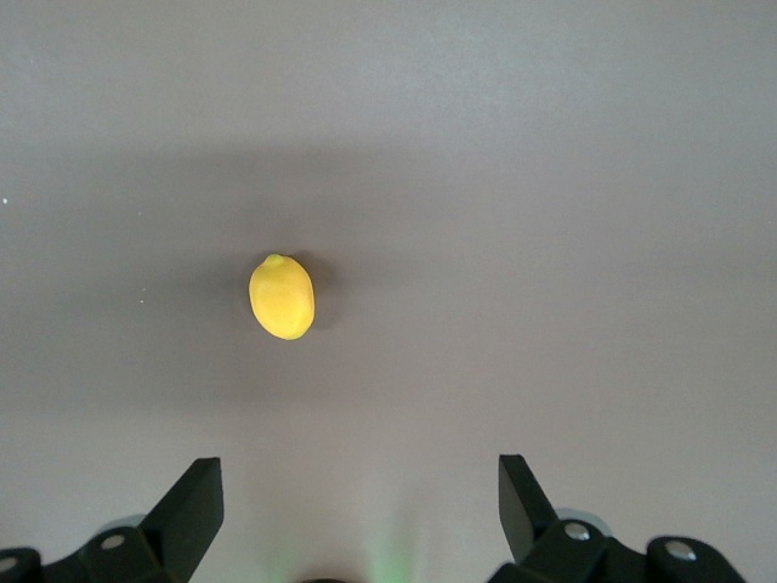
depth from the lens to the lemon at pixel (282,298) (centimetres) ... 46.3
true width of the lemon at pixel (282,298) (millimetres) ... 65
